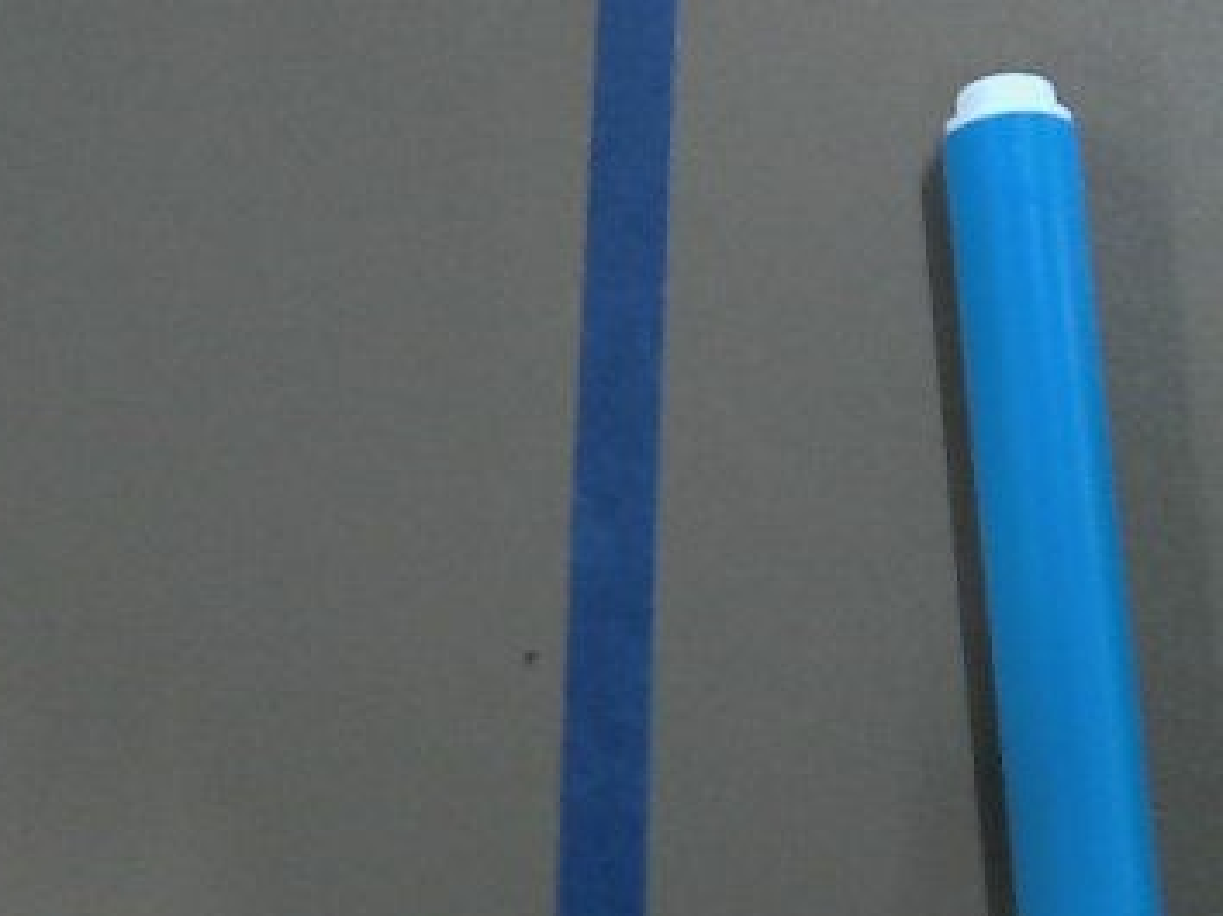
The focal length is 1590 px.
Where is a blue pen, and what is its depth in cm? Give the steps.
Pixel: (1069, 724)
Opposite edges: (987, 585), (1121, 572)
Apparent size = √((1121 − 987)² + (585 − 572)²) = 135 px
Physical size ≈ 1.5 cm
Depth = focal length × physical size / apparent size = 1590 × 1.5 / 135 = 17.7 cm
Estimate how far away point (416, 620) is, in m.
0.19
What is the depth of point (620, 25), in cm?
20.1
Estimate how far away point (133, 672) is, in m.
0.19
